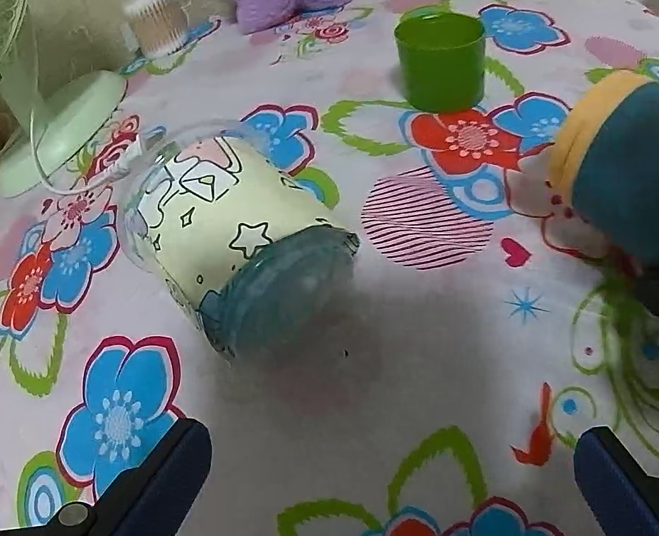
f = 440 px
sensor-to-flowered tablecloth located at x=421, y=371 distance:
16 centimeters
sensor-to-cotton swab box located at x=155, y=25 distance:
39 centimeters
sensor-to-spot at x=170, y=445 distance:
9 centimeters
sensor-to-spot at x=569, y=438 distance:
13 centimeters
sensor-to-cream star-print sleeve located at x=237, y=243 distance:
13 centimeters
